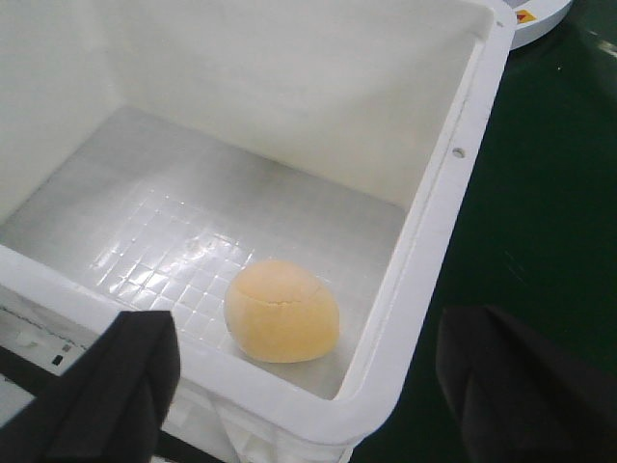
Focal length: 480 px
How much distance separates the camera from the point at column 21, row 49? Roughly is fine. About 0.41 m
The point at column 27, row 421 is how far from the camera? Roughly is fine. About 0.07 m
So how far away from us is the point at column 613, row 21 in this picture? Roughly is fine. About 0.65 m
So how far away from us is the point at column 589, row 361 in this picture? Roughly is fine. About 0.39 m
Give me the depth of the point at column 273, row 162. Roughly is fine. About 0.50 m
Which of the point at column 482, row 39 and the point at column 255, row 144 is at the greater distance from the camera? The point at column 255, row 144
